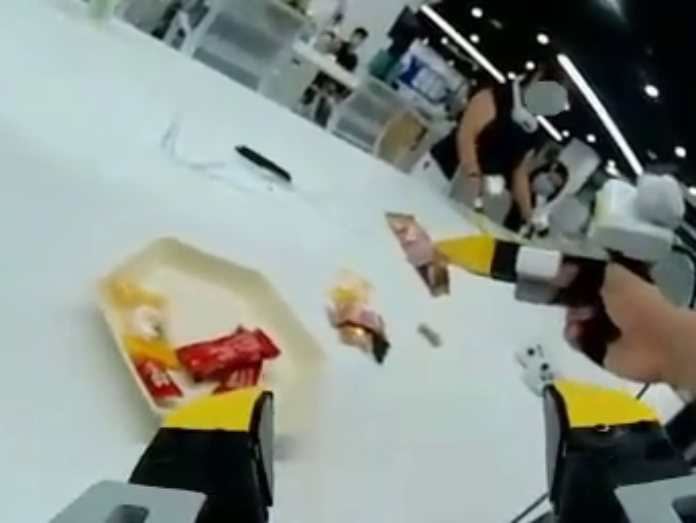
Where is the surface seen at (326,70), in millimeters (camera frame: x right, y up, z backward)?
(-186, 1432, -3036)

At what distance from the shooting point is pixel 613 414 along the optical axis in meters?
0.08

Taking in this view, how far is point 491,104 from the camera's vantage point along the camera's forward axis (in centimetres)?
174.4

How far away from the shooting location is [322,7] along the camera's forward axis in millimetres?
3687

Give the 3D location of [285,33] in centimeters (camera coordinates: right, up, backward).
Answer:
(-32.1, 106.1, -182.9)

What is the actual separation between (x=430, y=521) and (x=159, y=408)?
252 mm

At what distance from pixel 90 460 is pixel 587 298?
1.186 feet

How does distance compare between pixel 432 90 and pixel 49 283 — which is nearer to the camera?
pixel 49 283

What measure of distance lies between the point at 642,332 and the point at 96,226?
0.49 meters

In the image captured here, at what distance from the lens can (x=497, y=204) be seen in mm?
1807

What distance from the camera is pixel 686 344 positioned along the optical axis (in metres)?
0.23

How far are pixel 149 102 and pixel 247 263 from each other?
384mm

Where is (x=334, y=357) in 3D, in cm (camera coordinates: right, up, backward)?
(-1.6, -10.7, -47.3)

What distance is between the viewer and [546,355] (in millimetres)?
746

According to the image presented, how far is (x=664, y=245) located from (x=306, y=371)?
0.33 metres

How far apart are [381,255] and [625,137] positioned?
17.608 ft

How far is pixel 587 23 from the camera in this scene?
3.64 meters

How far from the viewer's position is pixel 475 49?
491.3 centimetres

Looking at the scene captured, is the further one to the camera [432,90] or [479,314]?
[432,90]

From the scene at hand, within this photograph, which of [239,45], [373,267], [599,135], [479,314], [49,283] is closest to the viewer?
[49,283]

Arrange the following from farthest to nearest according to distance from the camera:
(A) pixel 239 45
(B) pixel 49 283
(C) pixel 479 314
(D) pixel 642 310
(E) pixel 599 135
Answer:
(E) pixel 599 135
(A) pixel 239 45
(C) pixel 479 314
(B) pixel 49 283
(D) pixel 642 310

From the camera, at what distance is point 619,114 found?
4.44m

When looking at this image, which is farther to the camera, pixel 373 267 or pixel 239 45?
pixel 239 45
